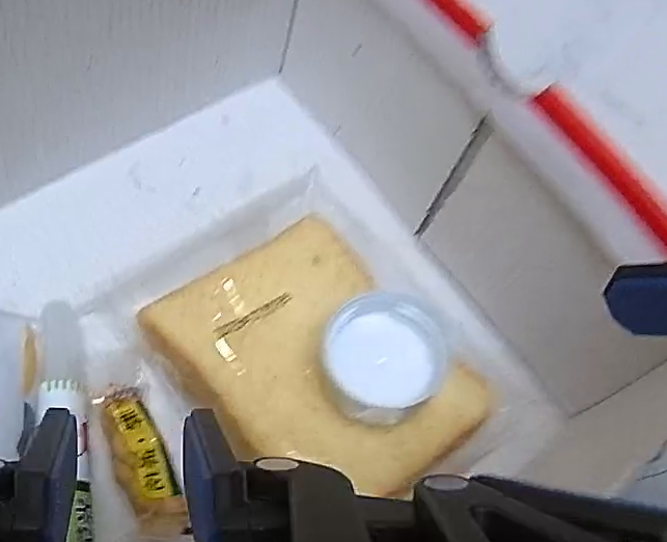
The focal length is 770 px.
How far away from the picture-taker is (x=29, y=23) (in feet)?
0.732

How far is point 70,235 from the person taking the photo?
28.9 centimetres

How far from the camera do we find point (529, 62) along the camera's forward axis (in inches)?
16.07

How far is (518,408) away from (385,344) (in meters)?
0.085

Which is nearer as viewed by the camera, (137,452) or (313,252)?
(137,452)

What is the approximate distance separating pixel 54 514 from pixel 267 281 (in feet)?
0.579

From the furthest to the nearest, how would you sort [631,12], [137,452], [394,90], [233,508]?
1. [631,12]
2. [394,90]
3. [137,452]
4. [233,508]

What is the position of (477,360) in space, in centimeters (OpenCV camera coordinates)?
(5.9, 3.6, 30.9)

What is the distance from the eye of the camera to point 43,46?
0.774ft

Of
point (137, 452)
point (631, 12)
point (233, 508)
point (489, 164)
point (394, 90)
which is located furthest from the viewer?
point (631, 12)

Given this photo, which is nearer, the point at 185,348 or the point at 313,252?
the point at 185,348

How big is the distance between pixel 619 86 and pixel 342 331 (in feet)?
0.874

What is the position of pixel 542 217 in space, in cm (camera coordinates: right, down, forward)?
(7.4, -1.8, 26.4)

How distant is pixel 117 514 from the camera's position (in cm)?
24.4

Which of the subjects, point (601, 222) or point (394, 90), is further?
point (394, 90)

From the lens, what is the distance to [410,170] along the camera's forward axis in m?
0.311

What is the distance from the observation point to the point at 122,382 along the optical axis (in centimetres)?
26.6

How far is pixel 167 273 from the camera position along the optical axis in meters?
0.292

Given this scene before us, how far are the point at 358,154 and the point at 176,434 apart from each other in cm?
14.4

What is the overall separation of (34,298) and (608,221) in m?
0.204

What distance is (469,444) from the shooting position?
288 mm

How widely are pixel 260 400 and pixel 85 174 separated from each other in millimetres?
127

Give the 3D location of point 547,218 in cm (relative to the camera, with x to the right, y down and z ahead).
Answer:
(7.5, -1.7, 26.2)
